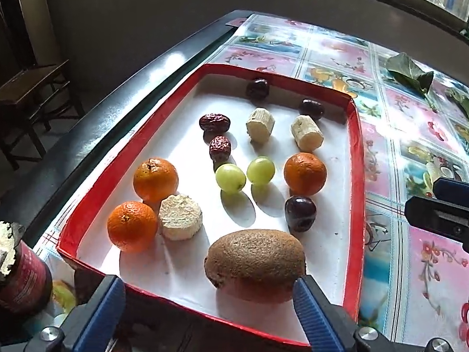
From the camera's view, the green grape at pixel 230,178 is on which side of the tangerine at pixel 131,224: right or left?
right

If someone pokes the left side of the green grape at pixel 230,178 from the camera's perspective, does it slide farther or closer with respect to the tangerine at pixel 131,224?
farther

